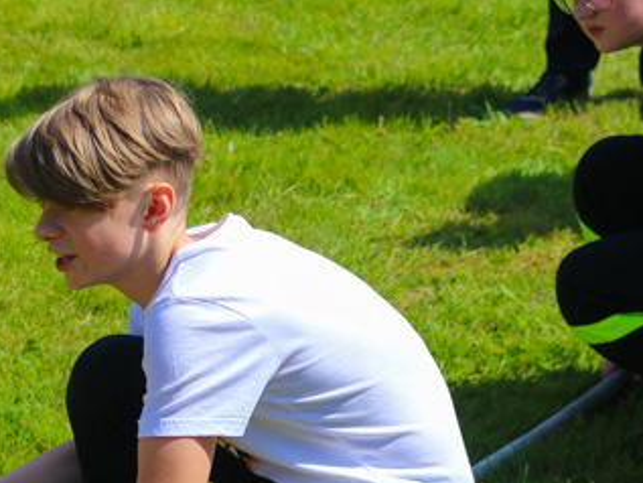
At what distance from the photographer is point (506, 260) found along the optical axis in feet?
15.5

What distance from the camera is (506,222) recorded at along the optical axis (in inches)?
198

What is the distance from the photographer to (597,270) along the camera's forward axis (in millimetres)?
3513

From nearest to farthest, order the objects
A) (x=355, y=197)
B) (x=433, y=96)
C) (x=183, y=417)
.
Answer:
(x=183, y=417) < (x=355, y=197) < (x=433, y=96)

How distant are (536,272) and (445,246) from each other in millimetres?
347

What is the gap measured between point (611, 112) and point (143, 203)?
13.1 ft

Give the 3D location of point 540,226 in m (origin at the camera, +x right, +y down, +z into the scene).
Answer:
(0.78, -0.05, 4.96)

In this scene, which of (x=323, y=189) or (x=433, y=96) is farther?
(x=433, y=96)

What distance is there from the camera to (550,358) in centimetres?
411

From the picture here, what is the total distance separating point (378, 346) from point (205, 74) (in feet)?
13.5

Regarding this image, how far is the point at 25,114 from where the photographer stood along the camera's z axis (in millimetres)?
5810

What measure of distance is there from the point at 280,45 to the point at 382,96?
2.59 feet

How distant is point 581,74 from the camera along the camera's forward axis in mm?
6127

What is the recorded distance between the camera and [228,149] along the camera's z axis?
550cm

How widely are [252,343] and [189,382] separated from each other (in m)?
0.12

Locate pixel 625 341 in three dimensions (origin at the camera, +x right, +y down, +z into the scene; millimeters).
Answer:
(765, 253, 3498)

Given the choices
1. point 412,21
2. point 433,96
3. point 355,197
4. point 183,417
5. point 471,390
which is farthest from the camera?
point 412,21

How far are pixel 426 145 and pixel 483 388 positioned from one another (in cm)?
191

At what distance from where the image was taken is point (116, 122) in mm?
2349

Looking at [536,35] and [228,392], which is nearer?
[228,392]

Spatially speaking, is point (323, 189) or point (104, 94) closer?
point (104, 94)

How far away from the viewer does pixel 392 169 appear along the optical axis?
17.9ft

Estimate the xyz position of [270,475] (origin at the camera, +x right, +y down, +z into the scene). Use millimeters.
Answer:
(-94, 434, 2564)
